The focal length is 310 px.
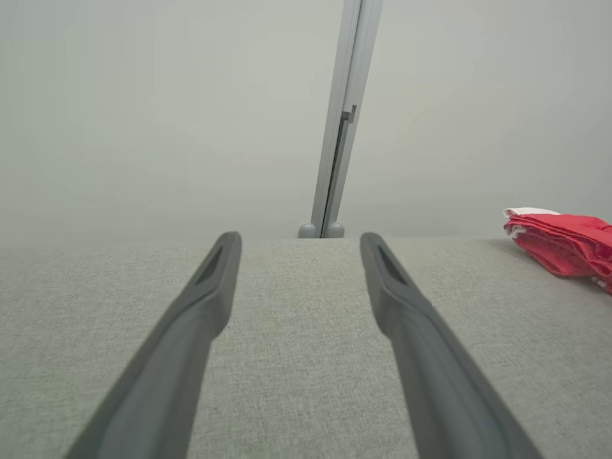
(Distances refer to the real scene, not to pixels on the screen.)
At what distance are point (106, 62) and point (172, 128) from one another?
138 millimetres

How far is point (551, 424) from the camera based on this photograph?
0.199 metres

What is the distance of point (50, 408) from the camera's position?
17.6 cm

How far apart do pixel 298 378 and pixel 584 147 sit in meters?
0.980

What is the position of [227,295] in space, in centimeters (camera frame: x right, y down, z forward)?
(-2.1, 1.8, 8.6)

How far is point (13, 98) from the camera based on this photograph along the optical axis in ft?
1.576

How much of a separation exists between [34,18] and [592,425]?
30.97 inches

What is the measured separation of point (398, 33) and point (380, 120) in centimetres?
16.1

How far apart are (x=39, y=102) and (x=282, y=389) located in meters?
0.600

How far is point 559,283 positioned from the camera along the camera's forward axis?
0.364m

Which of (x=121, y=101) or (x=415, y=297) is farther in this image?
(x=121, y=101)

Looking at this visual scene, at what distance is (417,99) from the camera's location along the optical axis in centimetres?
63.5

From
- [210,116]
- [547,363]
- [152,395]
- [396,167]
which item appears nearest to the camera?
[152,395]

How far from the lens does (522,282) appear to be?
357mm

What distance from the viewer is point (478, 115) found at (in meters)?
0.678

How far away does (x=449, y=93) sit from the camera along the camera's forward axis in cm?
64.0

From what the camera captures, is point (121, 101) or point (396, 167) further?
point (396, 167)

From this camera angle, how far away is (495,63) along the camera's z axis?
626 mm

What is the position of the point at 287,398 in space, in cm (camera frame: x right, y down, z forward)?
(-1.2, 10.6, 19.7)

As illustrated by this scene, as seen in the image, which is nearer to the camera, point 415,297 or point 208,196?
point 415,297

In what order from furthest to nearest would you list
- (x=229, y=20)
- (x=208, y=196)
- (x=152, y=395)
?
(x=208, y=196), (x=229, y=20), (x=152, y=395)

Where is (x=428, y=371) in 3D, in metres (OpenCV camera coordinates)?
(0.024, 0.028, 0.062)

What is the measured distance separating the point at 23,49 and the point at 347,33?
52.6cm
